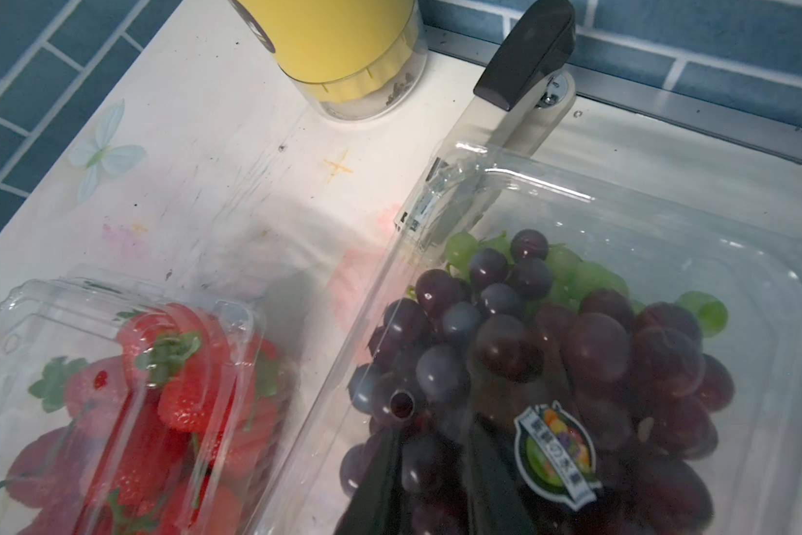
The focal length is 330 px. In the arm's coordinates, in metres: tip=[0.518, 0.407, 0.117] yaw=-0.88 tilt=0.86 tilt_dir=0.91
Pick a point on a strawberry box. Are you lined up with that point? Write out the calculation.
Strawberry box: at (121, 404)
Going straight down, the gripper lands at: (435, 436)
Gap right in the picture ≈ -0.161 m
Gap up in the picture ≈ 0.005 m
Picture right, in the arm's axes = (cos(yaw), sin(yaw)) = (cos(-0.88), sin(-0.88)) = (0.637, -0.771)
Picture up, in the arm's axes = (-sin(yaw), cos(yaw)) = (0.771, 0.637)
Move = gap right · picture right + gap up · picture up = -0.161 · (0.637, -0.771) + 0.005 · (0.771, 0.637) = (-0.099, 0.127) m
New position = tip + move = (0.518, 0.407) + (-0.099, 0.127) = (0.419, 0.534) m
Distance to move = √((-0.099)² + 0.127²) = 0.161 m
Lined up (within 0.02 m)? 0.161 ≥ 0.02, so no
